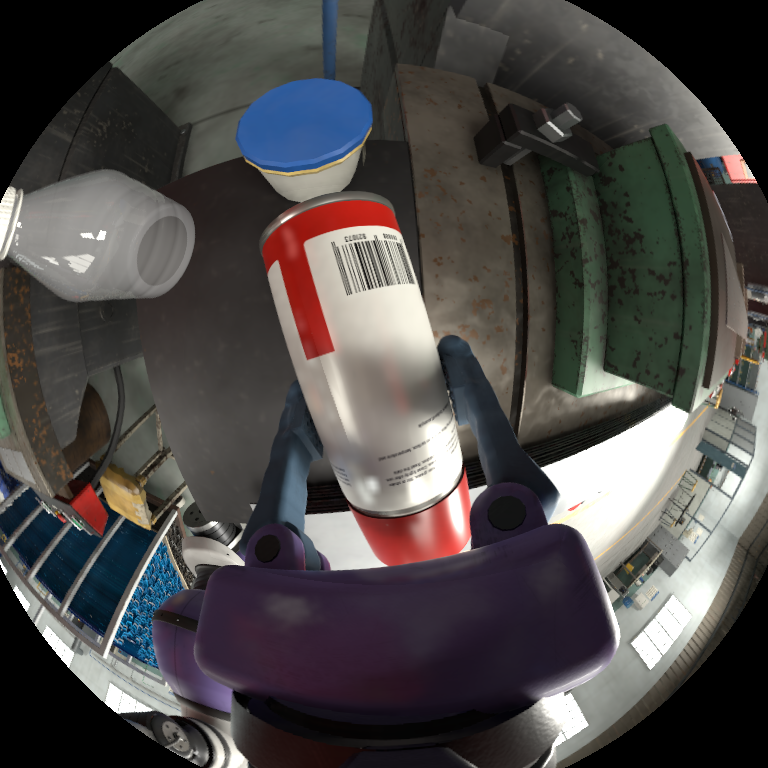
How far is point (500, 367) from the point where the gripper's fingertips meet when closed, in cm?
13.7

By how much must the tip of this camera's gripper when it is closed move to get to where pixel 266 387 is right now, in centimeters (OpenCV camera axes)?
(-9.2, 0.4, 5.5)

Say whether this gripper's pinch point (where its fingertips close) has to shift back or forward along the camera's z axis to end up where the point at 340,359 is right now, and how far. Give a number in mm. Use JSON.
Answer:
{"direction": "back", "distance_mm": 50}

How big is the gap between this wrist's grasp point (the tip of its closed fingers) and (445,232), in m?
0.14

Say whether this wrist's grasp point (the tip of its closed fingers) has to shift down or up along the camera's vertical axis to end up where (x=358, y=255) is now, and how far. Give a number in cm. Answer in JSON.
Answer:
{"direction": "up", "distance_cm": 4.3}

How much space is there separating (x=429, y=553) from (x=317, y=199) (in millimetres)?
157

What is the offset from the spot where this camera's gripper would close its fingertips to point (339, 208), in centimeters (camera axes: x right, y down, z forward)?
(-1.3, -6.1, -6.0)

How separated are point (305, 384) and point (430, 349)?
2.01 inches

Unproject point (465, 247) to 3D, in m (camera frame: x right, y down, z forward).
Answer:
(0.067, -0.112, 0.182)

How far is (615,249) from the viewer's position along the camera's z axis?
0.14 metres

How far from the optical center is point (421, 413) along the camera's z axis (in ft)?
0.31

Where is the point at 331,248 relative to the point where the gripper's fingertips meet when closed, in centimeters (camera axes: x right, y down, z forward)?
(-1.5, -4.5, -5.8)

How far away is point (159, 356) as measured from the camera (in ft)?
0.54

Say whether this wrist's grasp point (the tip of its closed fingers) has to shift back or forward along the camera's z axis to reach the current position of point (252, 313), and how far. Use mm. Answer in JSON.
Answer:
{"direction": "forward", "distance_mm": 37}

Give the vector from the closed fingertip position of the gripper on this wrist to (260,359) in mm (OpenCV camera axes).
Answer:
(-94, -18, 48)

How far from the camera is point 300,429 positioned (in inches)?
4.08

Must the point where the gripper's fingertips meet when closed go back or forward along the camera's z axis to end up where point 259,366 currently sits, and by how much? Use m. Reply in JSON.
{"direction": "forward", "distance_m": 0.049}

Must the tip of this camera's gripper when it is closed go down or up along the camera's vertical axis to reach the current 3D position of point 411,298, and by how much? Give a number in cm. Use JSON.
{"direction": "up", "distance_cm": 3.1}

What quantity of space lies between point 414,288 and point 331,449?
73 millimetres

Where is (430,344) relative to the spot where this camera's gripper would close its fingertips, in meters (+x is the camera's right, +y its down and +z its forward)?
(0.021, -0.014, -0.036)
